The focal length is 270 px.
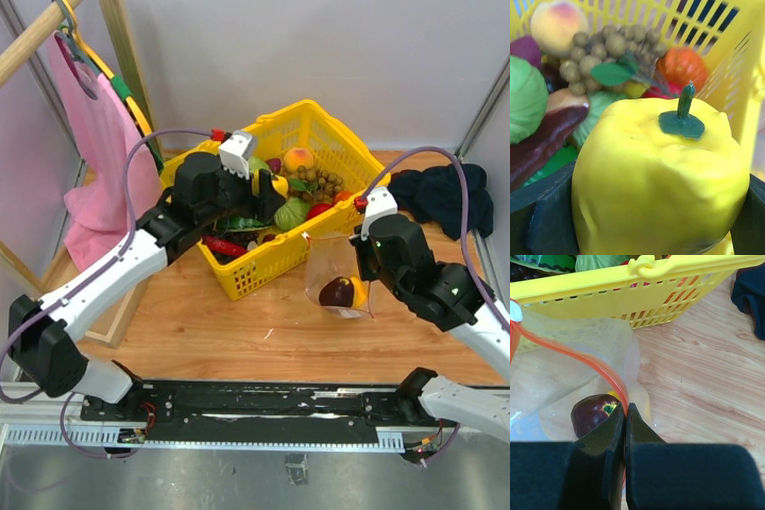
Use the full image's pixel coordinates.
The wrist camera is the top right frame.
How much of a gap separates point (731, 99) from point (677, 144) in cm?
20.7

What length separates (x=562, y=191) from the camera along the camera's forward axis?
0.338 feet

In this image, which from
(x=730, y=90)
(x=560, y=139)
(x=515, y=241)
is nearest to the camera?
(x=515, y=241)

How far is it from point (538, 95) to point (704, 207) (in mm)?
246

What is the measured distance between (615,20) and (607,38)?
0.081m

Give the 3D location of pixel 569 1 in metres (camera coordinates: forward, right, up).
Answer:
(0.376, -0.094, 0.173)

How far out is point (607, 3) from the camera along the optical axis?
38.2cm

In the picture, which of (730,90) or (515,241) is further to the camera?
(730,90)

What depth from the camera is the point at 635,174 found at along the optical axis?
0.087 meters

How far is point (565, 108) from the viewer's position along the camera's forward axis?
0.343 m

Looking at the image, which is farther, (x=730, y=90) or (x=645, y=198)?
(x=730, y=90)

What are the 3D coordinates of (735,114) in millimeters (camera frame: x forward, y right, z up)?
(253, 96, 13)

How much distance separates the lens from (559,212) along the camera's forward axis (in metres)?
0.100

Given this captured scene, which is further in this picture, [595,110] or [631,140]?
[595,110]

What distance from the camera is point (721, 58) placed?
0.373 m

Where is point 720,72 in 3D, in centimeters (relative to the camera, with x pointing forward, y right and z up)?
(35.8, 11.4, 7.6)

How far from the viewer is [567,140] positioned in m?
0.386

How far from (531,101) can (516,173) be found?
0.079 metres

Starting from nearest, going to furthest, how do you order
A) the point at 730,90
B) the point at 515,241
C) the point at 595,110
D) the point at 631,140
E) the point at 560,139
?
the point at 515,241
the point at 631,140
the point at 730,90
the point at 560,139
the point at 595,110

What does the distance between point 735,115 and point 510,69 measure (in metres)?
0.222

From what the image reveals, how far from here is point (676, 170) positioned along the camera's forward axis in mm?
81

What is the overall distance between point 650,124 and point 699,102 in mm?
38

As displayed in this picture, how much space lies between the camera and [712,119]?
0.117m
